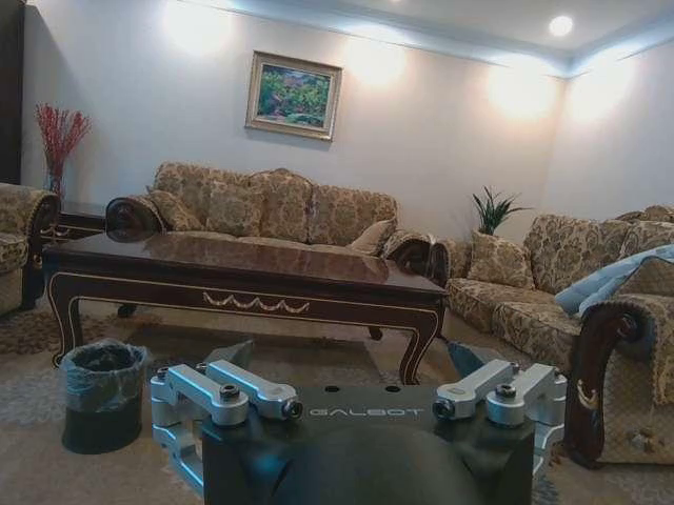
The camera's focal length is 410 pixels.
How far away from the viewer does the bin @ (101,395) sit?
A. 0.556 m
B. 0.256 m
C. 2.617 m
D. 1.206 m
D. 1.206 m
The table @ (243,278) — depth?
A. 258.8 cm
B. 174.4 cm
B. 174.4 cm
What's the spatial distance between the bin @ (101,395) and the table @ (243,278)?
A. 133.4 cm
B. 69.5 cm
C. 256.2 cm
B. 69.5 cm
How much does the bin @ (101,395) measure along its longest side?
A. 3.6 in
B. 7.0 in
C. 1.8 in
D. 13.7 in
D. 13.7 in
